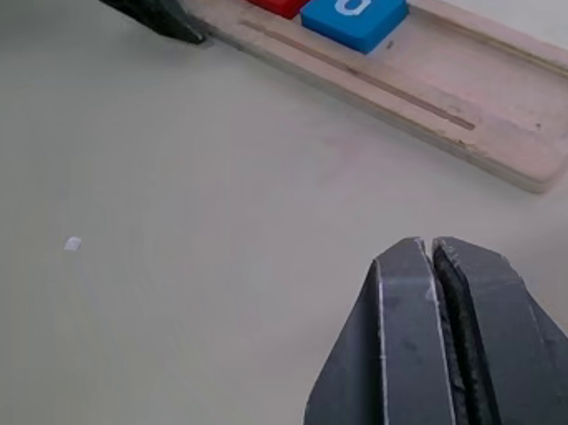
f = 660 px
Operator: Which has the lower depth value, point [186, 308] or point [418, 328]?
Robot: Point [418, 328].
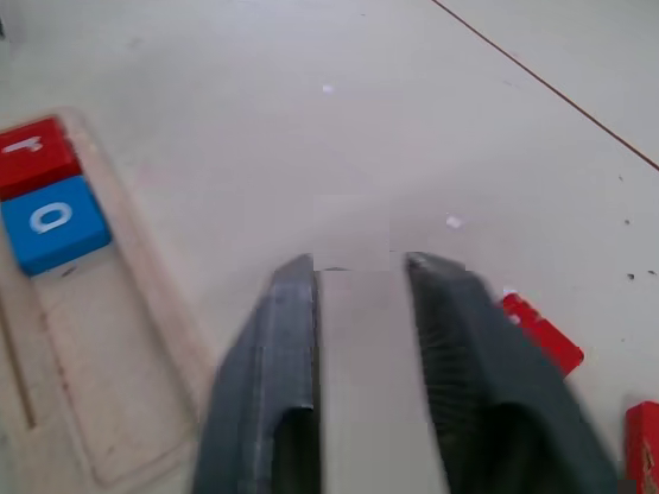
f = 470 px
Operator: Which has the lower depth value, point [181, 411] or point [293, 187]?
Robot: Point [181, 411].
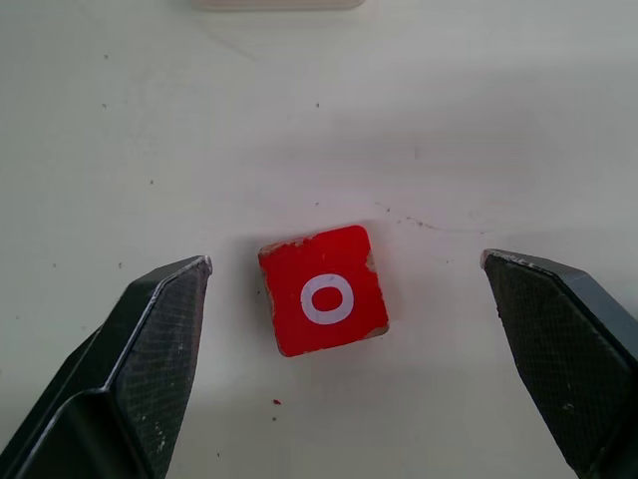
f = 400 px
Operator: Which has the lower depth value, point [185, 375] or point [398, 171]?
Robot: Point [185, 375].
